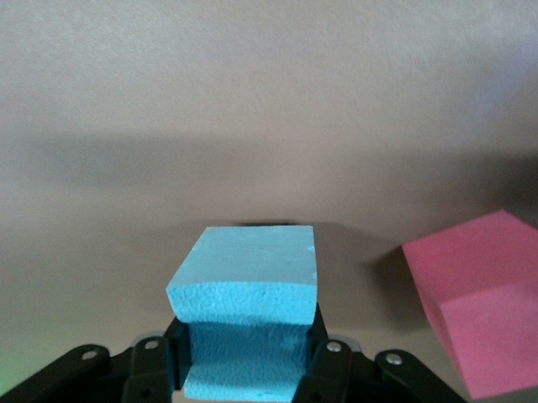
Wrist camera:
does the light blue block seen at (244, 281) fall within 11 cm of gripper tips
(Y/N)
Y
